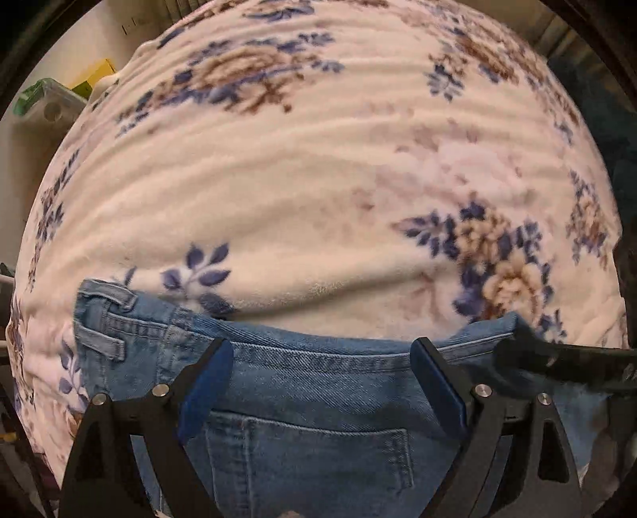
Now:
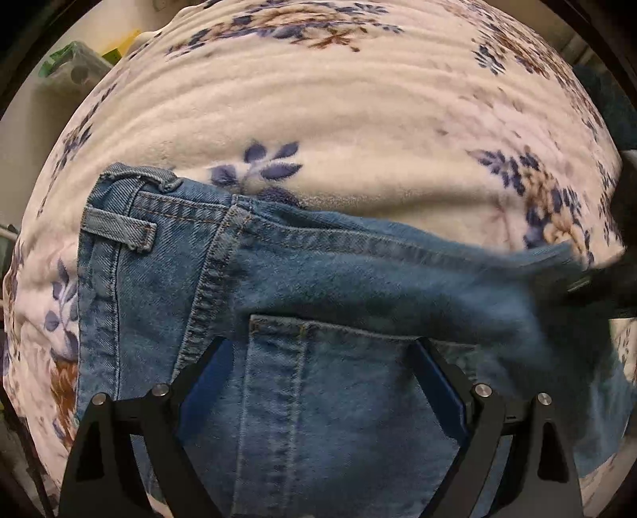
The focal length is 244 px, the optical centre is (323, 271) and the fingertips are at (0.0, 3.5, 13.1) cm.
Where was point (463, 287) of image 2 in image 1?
[375, 387]
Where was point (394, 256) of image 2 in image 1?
[305, 366]
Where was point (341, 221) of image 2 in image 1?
[260, 336]
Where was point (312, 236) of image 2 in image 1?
[236, 349]
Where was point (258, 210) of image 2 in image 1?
[192, 325]
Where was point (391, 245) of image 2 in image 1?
[302, 357]
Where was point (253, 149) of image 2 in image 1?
[193, 254]
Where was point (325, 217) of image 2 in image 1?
[247, 332]
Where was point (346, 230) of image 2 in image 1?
[263, 345]
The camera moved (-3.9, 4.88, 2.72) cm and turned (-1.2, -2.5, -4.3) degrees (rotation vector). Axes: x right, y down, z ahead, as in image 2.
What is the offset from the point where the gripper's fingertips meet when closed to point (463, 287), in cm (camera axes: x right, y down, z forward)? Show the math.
Match in image 1: (375, 387)
Lens distortion: too large to triangulate
Depth ≈ 11.3 cm
Right of the camera ≈ 7.4 cm
Down from the camera ≈ 0.8 cm
From the fingertips = (right, down, depth) - fingertips = (7.4, 0.8, 11.3) - (0.0, 3.5, 13.1) = (7.4, -2.7, -1.8) cm
Between the fingers? no
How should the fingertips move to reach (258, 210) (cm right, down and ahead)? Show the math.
Match in image 1: (192, 325)
Lens distortion: too large to triangulate
Depth ≈ 11.2 cm
Right of the camera ≈ -3.1 cm
Down from the camera ≈ -2.9 cm
From the fingertips = (right, down, depth) - fingertips = (-3.1, -2.9, 11.2) - (0.0, 3.5, 13.1) = (-3.1, -6.4, -1.9) cm
Between the fingers? no
